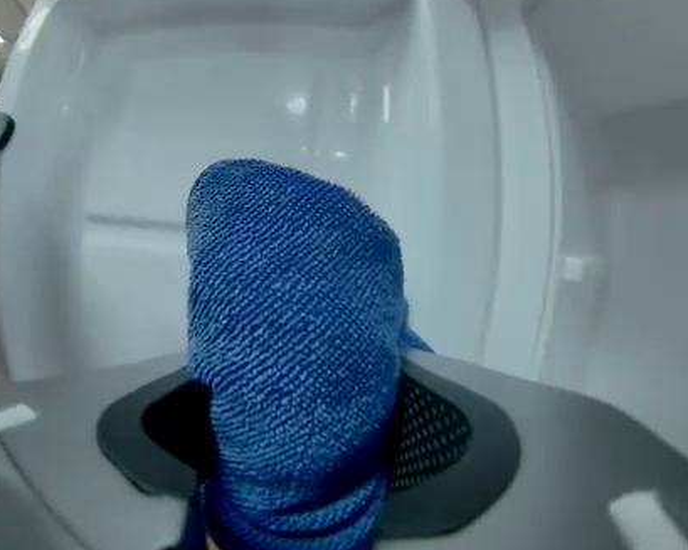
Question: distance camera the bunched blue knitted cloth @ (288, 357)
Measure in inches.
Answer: Depth: 2.5 in.

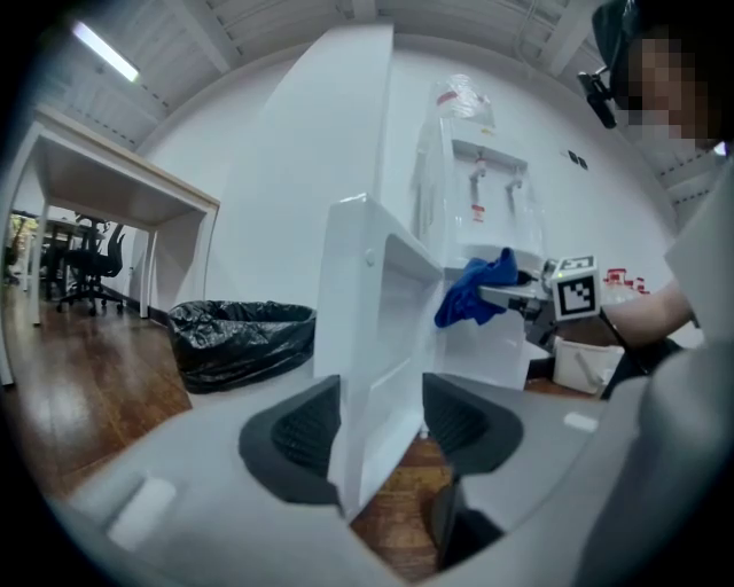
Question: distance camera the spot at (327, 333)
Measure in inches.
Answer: Depth: 4.1 in.

